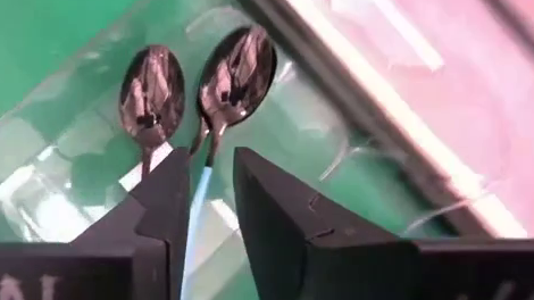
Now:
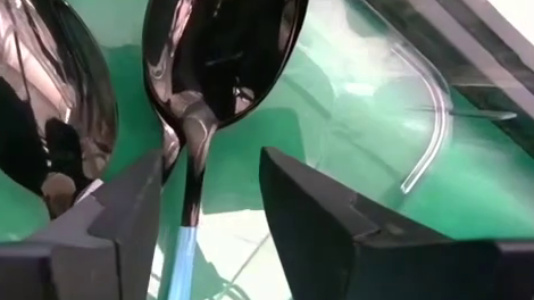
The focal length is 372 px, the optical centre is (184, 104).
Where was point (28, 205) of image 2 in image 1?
[131, 149]
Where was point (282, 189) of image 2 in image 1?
on the gripper
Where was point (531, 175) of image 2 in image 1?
[395, 188]
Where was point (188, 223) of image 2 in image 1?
[208, 166]
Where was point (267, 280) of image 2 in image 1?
hidden
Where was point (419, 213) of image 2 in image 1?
[331, 197]
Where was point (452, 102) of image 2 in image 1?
[353, 139]
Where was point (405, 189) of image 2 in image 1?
[323, 182]
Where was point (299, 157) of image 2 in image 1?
[268, 152]
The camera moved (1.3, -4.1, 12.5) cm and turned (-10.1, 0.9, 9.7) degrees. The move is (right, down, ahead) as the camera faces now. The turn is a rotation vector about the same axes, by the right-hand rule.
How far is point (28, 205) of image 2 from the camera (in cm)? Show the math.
In image 1: (131, 149)
Lens distortion: small
Without the rotation = (131, 149) rotated by (10.1, -0.9, -9.7) degrees = (128, 92)
Disparity in y = 92 - 205 = -113 px
Pixels from centre = 92 - 104 = -12 px
Depth = (focal length * move down - pixels from centre * move ahead) / disparity = (372 * (-4.1) - (-12) * 12.5) / (-113) = (-1525.2 - (-150)) / (-113) = -1375.2 / (-113) = 12.2 cm
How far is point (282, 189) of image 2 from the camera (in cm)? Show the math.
In image 1: it moves with the camera, so can't triangulate
Depth: about 8.8 cm
